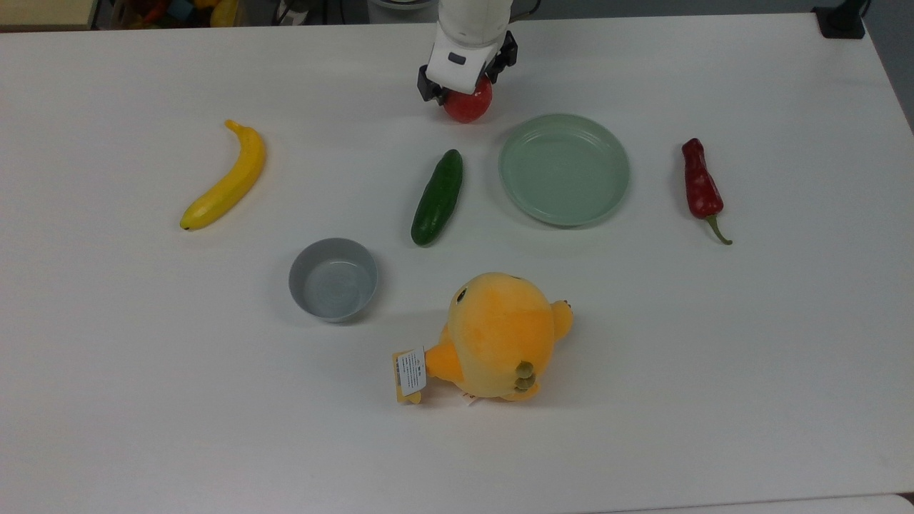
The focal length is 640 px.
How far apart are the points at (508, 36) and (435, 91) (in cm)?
12.9
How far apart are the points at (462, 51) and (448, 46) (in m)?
0.018
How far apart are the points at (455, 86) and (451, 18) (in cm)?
8.3
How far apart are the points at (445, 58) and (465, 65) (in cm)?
2.5
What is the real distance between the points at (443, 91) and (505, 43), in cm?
11.1
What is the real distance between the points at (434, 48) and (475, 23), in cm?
7.9
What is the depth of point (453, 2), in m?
0.698
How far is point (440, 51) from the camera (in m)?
0.780
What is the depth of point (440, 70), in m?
0.782
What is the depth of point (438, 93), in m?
0.933
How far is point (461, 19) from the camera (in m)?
0.720
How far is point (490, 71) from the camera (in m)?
0.928
